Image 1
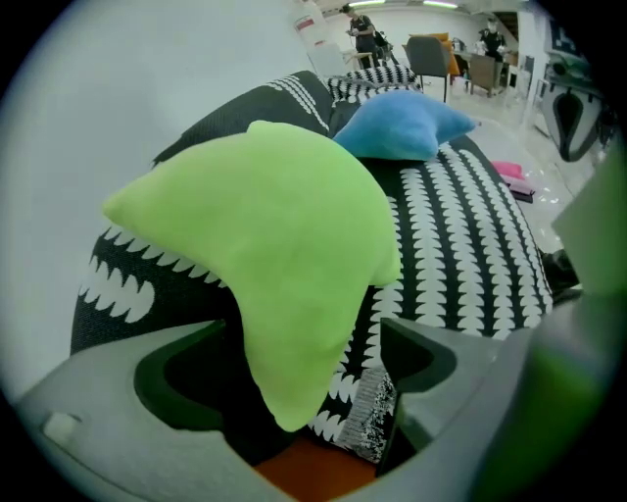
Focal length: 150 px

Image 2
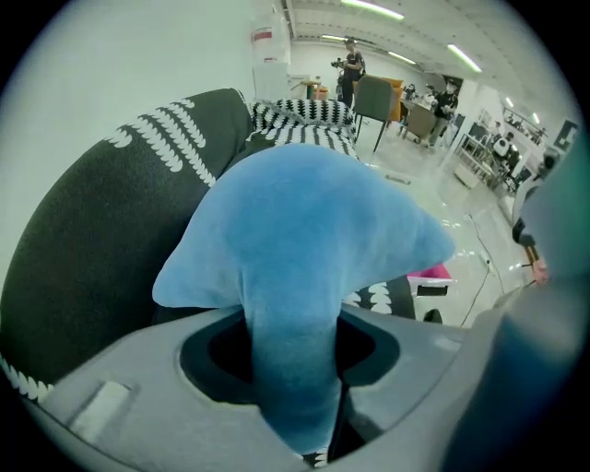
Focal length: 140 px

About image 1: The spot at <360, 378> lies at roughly 7.2 inches from the camera.
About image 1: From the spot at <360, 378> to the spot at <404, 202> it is 14.2 inches.
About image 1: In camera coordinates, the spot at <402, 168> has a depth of 13.4 inches.
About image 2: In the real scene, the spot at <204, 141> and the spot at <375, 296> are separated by 24.3 inches, point to point.
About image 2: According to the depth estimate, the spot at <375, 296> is 8.7 inches from the camera.
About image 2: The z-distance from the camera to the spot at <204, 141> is 14.0 inches.
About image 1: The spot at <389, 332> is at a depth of 3.4 inches.
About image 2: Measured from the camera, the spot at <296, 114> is 26.0 inches away.
